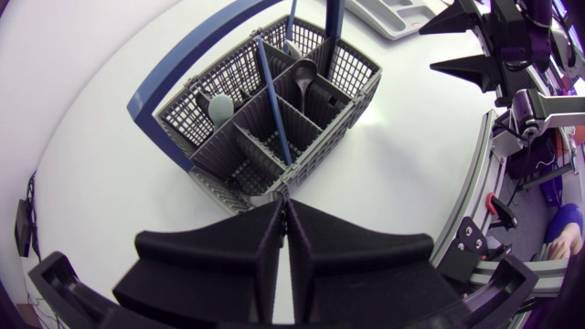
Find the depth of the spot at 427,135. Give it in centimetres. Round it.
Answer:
30 centimetres
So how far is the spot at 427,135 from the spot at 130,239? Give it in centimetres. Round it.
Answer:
55 centimetres
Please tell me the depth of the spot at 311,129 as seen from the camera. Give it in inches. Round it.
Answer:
8 inches
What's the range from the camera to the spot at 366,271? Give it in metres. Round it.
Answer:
0.04 metres
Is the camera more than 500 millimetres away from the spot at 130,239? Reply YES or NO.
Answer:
NO
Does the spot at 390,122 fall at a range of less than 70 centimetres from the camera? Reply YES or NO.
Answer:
YES
